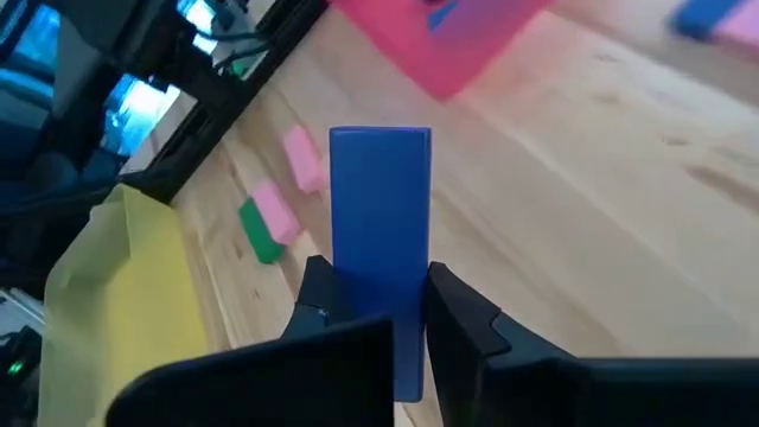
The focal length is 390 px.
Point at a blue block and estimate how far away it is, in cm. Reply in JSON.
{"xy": [381, 155], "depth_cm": 9.6}
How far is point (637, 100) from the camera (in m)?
0.234
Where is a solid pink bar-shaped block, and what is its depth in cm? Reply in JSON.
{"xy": [280, 220], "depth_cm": 36.3}
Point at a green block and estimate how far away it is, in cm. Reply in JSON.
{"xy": [267, 248], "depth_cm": 36.2}
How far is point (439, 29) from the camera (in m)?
0.250
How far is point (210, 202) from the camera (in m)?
0.466
